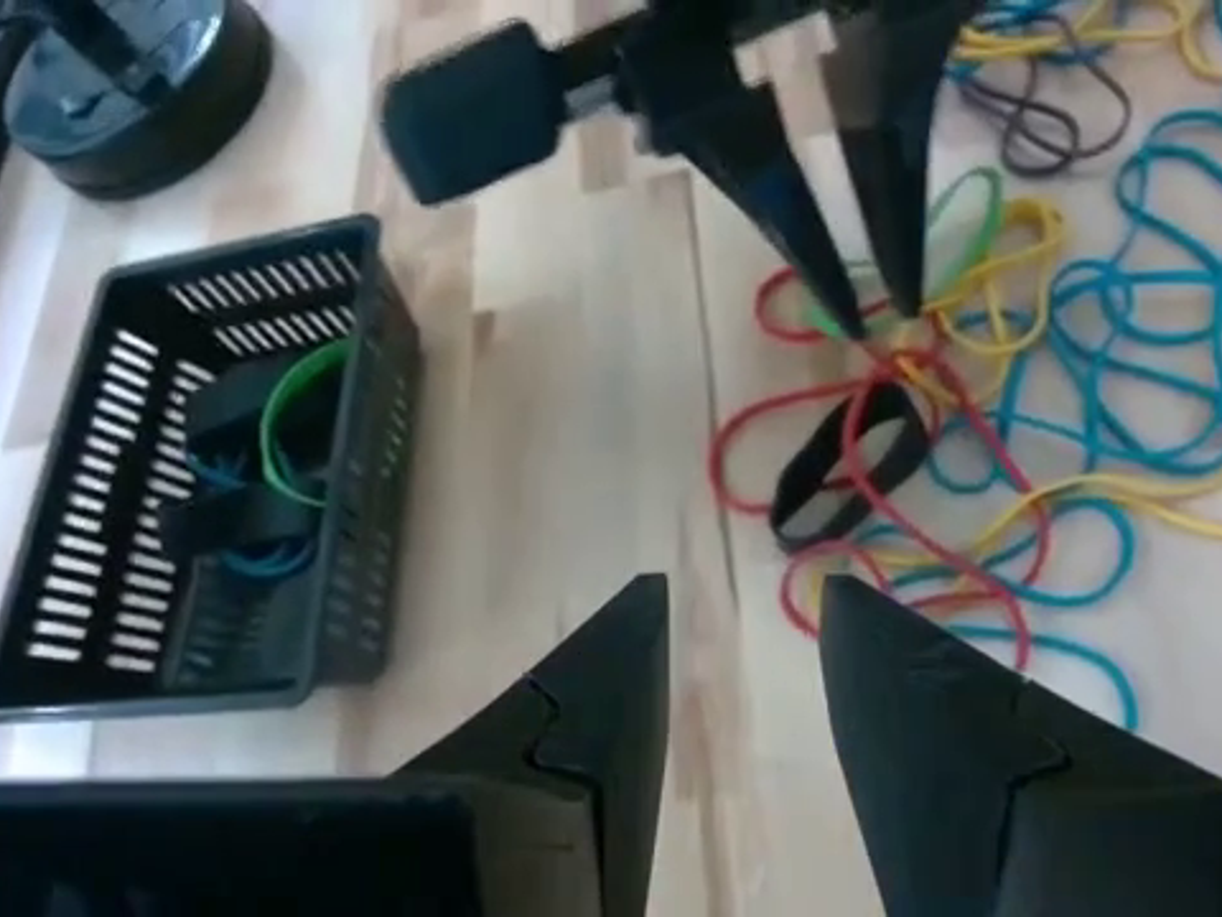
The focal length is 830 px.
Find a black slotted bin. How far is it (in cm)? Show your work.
Position in the image: (141, 635)
Edge pixels: (48, 453), (404, 495)
Size in the image = sqrt((404 - 48)^2 + (495 - 453)^2) = 358 px
True size: about 11.2 cm
Depth = focal length * true size / size in the image = 830 * 11.2 / 358 = 26.0 cm
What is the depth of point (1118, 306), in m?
0.244
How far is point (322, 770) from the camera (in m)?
0.255
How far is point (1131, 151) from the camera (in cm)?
26.3
